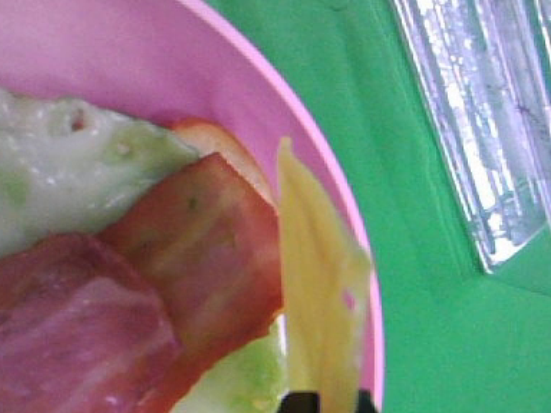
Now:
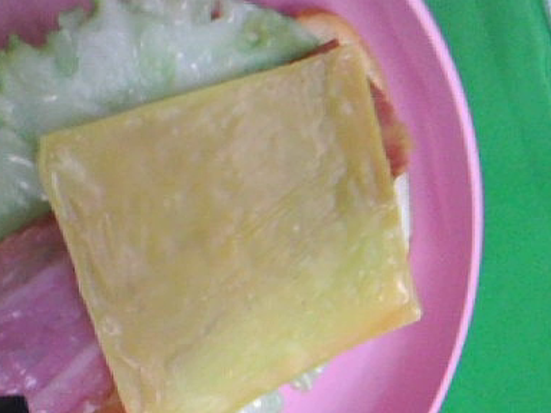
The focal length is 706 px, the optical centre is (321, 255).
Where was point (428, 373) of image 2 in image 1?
out of view
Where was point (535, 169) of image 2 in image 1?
[427, 275]
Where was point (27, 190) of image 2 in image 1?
out of view
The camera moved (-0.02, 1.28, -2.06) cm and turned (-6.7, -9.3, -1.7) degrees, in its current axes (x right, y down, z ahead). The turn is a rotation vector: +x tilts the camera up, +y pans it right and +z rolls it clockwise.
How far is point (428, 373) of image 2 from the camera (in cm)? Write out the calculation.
Same point in image 1: out of view, so can't triangulate
Estimated depth ≈ 23.8 cm
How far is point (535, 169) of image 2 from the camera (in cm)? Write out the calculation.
Same point in image 1: (427, 275)
Lens distortion: small
With the camera's turn undone = (427, 275) rotated by (6.7, 9.3, 1.7) degrees = (549, 196)
Parallax in y = 196 - 169 = 27 px
Pixels from centre = 196 - 255 = -59 px
Depth = (focal length · move down - pixels from centre · move ahead) / parallax = (706 · 1.28 - (-59) · (-2.06)) / 27 = (903.68 - 121.54) / 27 = 782.14 / 27 = 29.0 cm
